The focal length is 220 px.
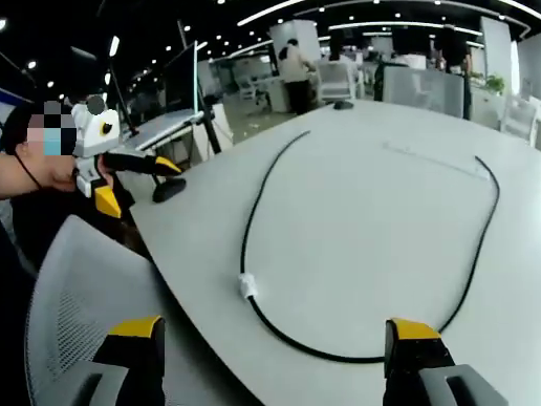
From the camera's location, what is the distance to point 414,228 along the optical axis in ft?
0.933

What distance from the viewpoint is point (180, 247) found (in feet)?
1.185

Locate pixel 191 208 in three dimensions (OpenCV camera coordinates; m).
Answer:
(-0.171, 0.010, 0.460)

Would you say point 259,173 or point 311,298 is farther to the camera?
point 259,173

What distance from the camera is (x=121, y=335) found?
68 mm

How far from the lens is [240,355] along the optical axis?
0.193 metres

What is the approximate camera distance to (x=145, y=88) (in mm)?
3643

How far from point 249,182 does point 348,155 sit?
251 mm

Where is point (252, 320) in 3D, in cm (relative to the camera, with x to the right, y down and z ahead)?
(-2.1, 13.4, 22.7)

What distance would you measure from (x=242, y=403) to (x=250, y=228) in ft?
0.872

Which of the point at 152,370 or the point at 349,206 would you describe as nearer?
the point at 152,370

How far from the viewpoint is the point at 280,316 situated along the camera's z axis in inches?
8.91

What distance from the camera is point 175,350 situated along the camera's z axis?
0.666 feet

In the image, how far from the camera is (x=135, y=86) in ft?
11.590

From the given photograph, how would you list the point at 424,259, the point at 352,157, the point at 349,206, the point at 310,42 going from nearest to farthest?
the point at 424,259 → the point at 349,206 → the point at 352,157 → the point at 310,42

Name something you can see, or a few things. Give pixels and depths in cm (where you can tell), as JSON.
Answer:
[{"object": "gland", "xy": [247, 287], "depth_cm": 25.1}, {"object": "mesh chair", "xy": [80, 301]}]

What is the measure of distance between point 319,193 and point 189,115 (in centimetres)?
47.9

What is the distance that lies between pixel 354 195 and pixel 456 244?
0.660ft
